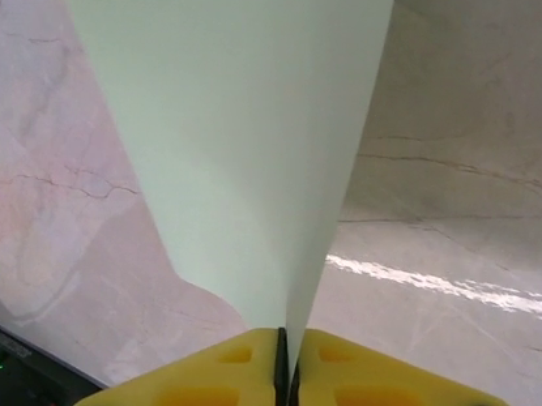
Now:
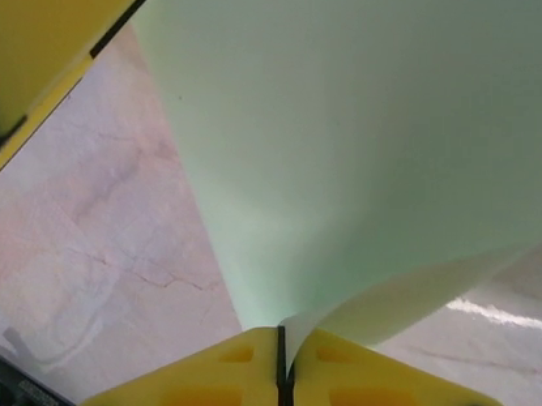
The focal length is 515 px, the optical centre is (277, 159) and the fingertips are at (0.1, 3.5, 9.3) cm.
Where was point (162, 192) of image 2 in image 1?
[90, 92]
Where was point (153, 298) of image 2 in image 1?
[97, 213]
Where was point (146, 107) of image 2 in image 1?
[65, 2]
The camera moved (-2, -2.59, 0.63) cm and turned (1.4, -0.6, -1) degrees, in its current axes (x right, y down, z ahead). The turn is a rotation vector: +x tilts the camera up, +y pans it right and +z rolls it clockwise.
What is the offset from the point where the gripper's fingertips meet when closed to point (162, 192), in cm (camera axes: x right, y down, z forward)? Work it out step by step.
In image 1: (90, 92)
Lens distortion: small
Without the rotation = (90, 92) rotated by (-1.4, 0.6, 1) degrees = (98, 102)
Shift in y = 102 - 192 = -90 px
Pixels from centre = 102 - 159 = -57 px
Depth = (focal length * move down - pixels from centre * move ahead) / shift = (515 * (-2.59) - (-57) * 0.63) / (-90) = (-1333.85 - (-35.91)) / (-90) = -1297.94 / (-90) = 14.4 cm
Right of the camera = (x - centre x) * depth / focal length = (162 - 277) * 14.4 / 515 = -3.2 cm
Down from the camera = (y - centre y) * depth / focal length = (192 - 159) * 14.4 / 515 = 0.9 cm
Offset = (right, down, depth) - fingertips = (-3.2, 0.9, 14.4) - (0.1, 3.5, 9.3) = (-3.3, -2.6, 5.1) cm
Between the fingers? no
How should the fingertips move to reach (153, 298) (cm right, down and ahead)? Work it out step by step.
In image 1: (97, 213)
Lens distortion: small
Without the rotation = (97, 213) rotated by (-1.4, 0.6, 1) degrees = (102, 222)
Shift in y = 222 - 298 = -76 px
Pixels from centre = 222 - 159 = 63 px
Depth = (focal length * move down - pixels from centre * move ahead) / shift = (515 * (-2.59) - 63 * 0.63) / (-76) = (-1333.85 - 39.69) / (-76) = -1373.54 / (-76) = 18.1 cm
Right of the camera = (x - centre x) * depth / focal length = (153 - 277) * 18.1 / 515 = -4.4 cm
Down from the camera = (y - centre y) * depth / focal length = (298 - 159) * 18.1 / 515 = 4.9 cm
Offset = (right, down, depth) - fingertips = (-4.4, 4.9, 18.1) - (0.1, 3.5, 9.3) = (-4.5, 1.4, 8.8) cm
Between the fingers? no
